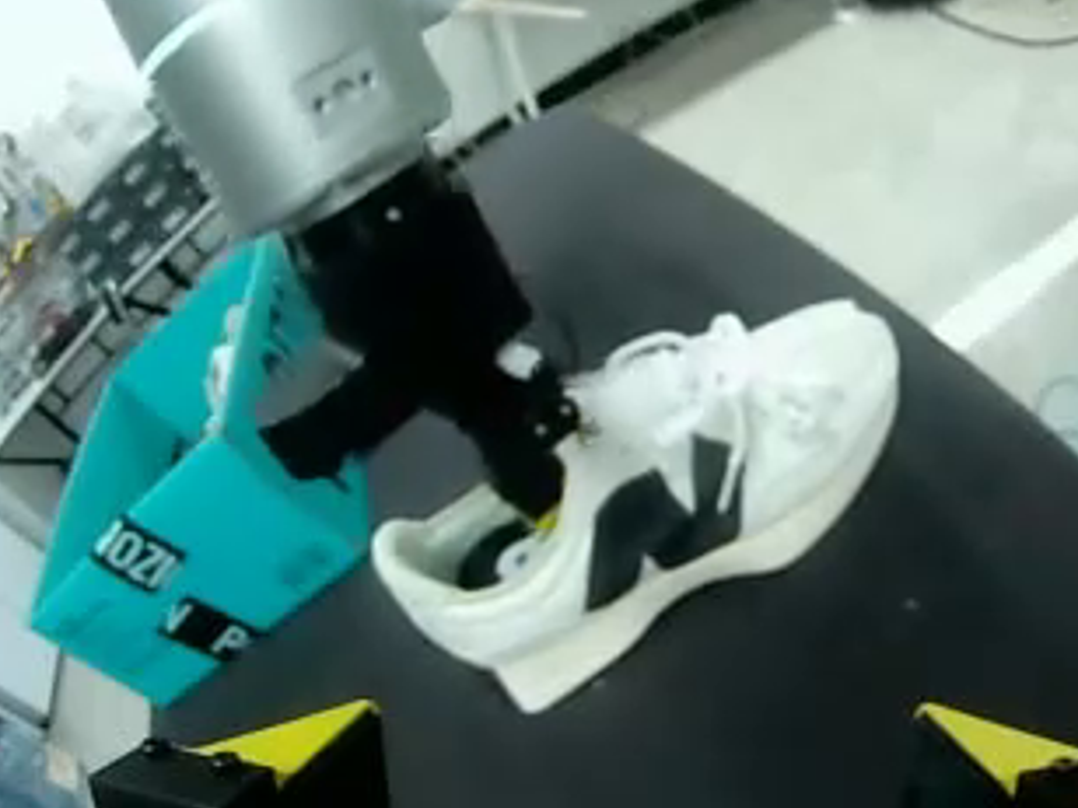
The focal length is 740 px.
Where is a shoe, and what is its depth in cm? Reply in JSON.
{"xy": [729, 442], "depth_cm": 34.2}
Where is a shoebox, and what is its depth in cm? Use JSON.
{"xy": [194, 547], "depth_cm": 45.8}
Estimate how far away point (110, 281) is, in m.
2.390
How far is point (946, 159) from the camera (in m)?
1.774
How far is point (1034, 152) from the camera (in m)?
1.636
